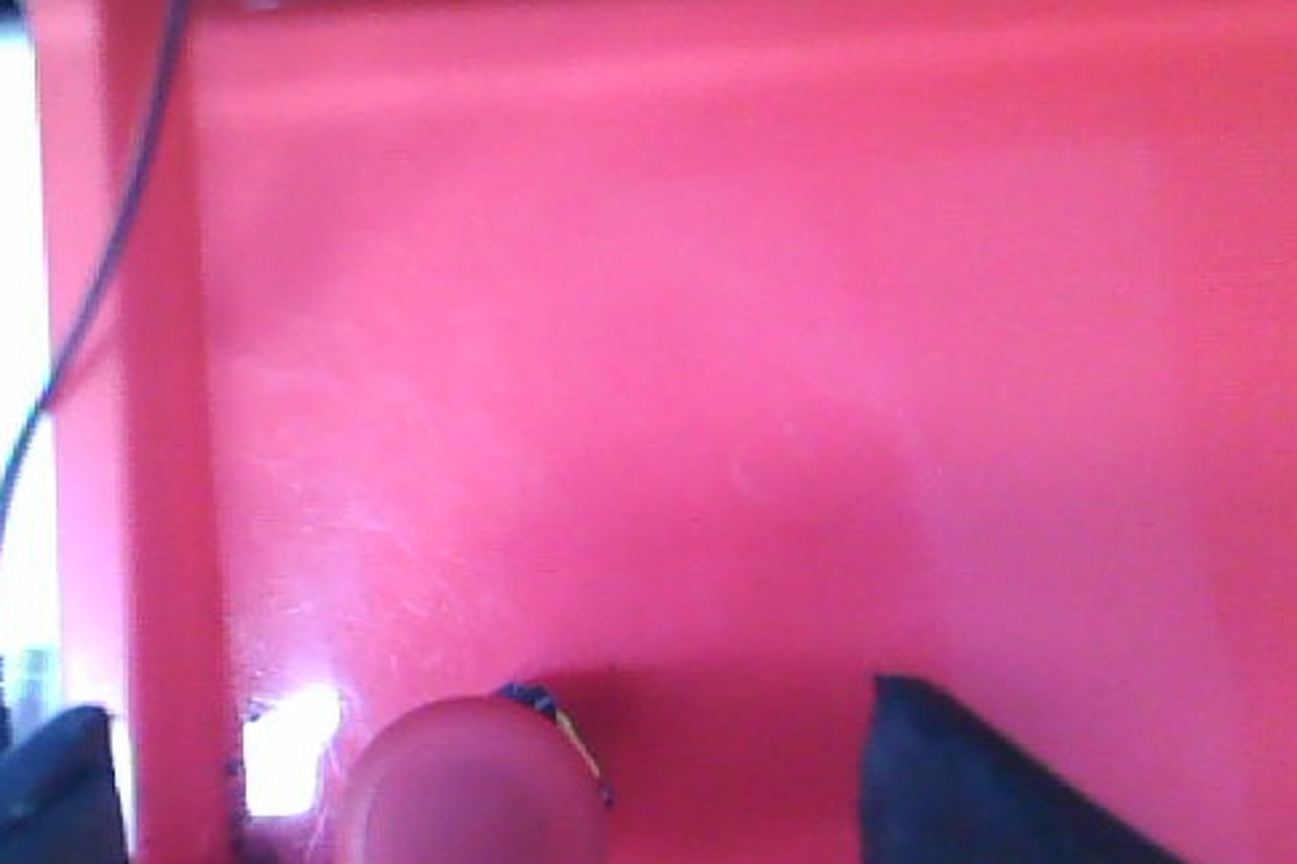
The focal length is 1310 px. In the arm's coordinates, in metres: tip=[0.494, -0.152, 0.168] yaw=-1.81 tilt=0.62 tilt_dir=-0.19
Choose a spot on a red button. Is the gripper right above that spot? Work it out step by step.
Red button: at (472, 830)
Going straight down, the gripper lands at: (525, 792)
Error right in the picture ≈ -0.007 m
Error up in the picture ≈ -0.005 m
Picture right, in the arm's axes = (cos(yaw), sin(yaw)) = (cos(-1.81), sin(-1.81)) = (-0.237, -0.972)
Picture up, in the arm's axes = (-sin(yaw), cos(yaw)) = (0.972, -0.237)
Move = error right × picture right + error up × picture up = -0.007 × (-0.237, -0.972) + (-0.005) × (0.972, -0.237) = (-0.003, 0.008) m
New position = tip + move = (0.494, -0.152) + (-0.003, 0.008) = (0.491, -0.144) m
Distance to move = √((-0.003)² + 0.008²) = 0.009 m
Lined up (within 0.02 m)? 0.009 < 0.02, so yes
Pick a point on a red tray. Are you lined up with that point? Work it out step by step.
Red tray: at (763, 357)
Going straight down, the gripper lands at: (525, 792)
Error right in the picture ≈ 0.051 m
Error up in the picture ≈ 0.086 m
Picture right, in the arm's axes = (cos(yaw), sin(yaw)) = (cos(-1.81), sin(-1.81)) = (-0.237, -0.972)
Picture up, in the arm's axes = (-sin(yaw), cos(yaw)) = (0.972, -0.237)
Move = error right × picture right + error up × picture up = 0.051 × (-0.237, -0.972) + 0.086 × (0.972, -0.237) = (0.072, -0.070) m
New position = tip + move = (0.494, -0.152) + (0.072, -0.070) = (0.566, -0.222) m
Distance to move = √(0.072² + (-0.070)²) = 0.100 m
Lined up (within 0.02 m)? 0.100 ≥ 0.02, so no
